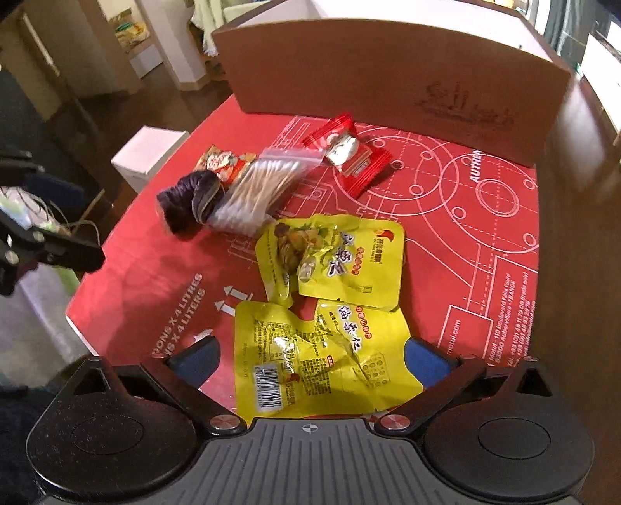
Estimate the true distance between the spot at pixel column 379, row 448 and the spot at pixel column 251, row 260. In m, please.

approximately 0.185 m

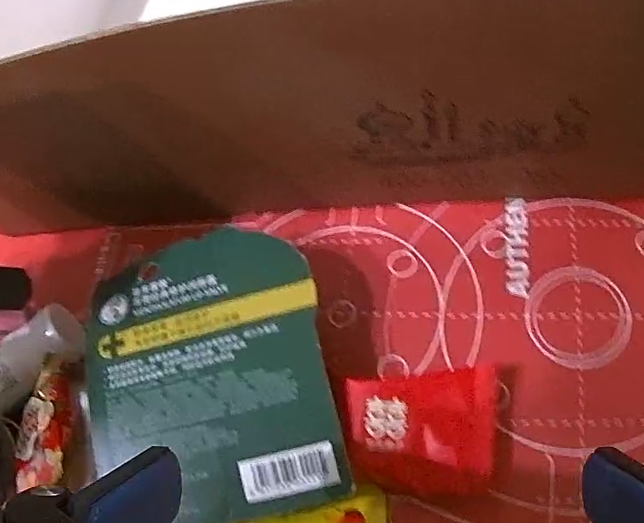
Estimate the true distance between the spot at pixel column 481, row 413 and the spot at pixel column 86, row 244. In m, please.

approximately 0.216 m

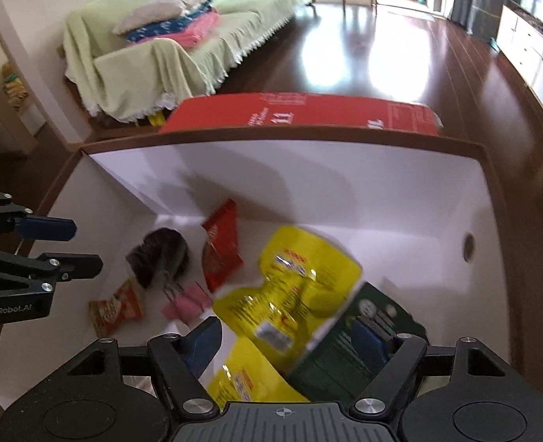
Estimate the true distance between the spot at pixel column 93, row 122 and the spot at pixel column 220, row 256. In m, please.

approximately 1.913 m

